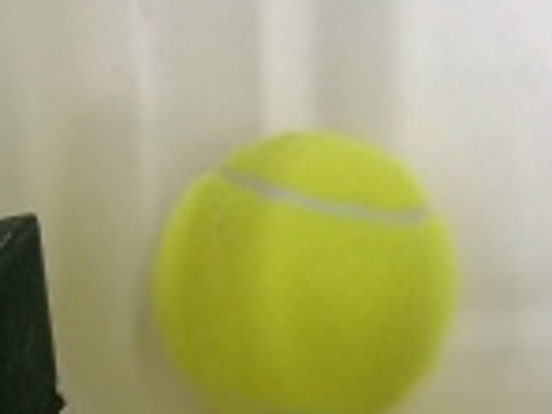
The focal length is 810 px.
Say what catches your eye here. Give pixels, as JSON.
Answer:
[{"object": "yellow tennis ball", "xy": [307, 285]}]

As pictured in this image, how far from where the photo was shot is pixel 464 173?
221 millimetres

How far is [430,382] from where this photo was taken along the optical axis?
0.22m

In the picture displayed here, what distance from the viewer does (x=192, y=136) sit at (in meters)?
0.22

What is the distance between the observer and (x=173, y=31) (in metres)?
0.22

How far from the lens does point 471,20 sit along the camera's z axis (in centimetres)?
22.4

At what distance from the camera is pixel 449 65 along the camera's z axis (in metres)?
0.22

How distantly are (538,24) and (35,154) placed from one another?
0.14 meters

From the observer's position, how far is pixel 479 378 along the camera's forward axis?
217mm

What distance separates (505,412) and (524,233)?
49 millimetres

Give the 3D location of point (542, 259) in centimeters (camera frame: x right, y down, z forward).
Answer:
(7.3, 1.4, 21.9)

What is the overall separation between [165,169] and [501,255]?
0.09 meters

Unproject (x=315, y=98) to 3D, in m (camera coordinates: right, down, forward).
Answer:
(0.011, -0.029, 0.222)

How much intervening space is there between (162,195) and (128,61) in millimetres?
37

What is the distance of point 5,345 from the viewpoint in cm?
8.8
